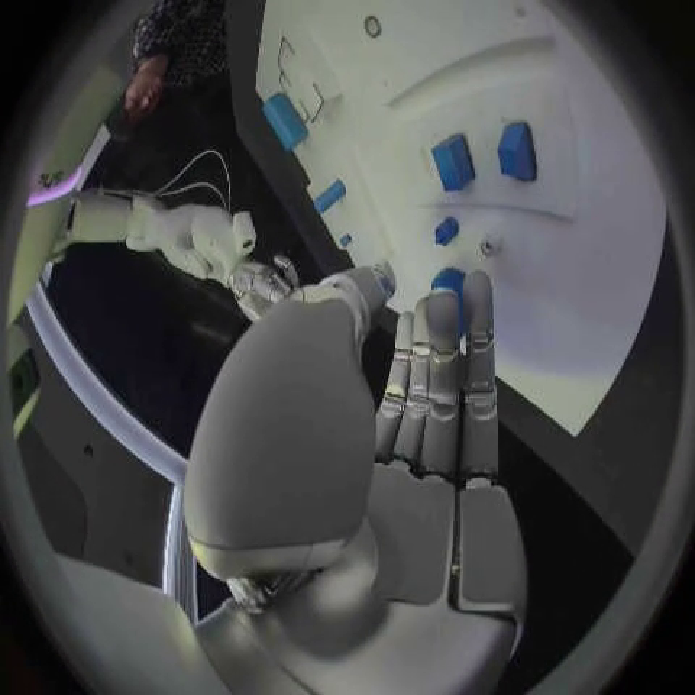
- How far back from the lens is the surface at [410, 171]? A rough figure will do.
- 13cm
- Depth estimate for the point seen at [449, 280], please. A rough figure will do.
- 16cm
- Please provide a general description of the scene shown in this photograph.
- A large grey robotic hand extends from the bottom of the view towards a pale surface on which several blue objects are placed. Another robotic arm with a metallic hand is visible on the left, set against a dark background. Part of a person in patterned clothing appears at the upper left.
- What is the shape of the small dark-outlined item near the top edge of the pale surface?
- It is shaped like a ring.
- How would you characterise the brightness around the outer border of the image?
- Very dark, with heavy vignetting.
